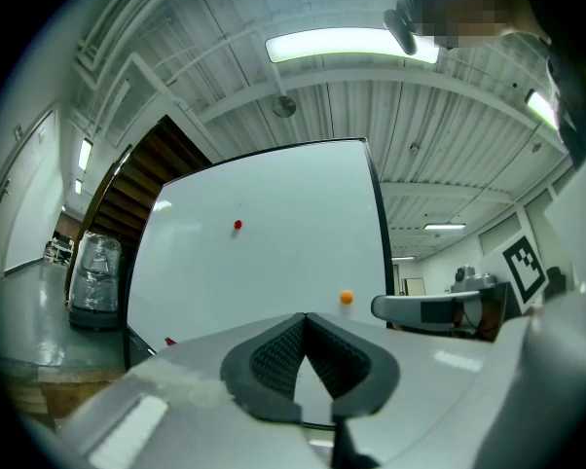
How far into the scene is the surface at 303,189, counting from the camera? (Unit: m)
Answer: 0.46 metres
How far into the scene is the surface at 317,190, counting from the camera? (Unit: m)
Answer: 0.44 metres
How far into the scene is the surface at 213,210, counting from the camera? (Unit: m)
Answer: 0.52 metres
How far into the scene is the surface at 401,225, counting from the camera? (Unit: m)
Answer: 3.15 metres
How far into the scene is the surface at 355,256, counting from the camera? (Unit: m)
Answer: 0.34 metres
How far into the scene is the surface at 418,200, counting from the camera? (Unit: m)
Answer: 2.24 metres
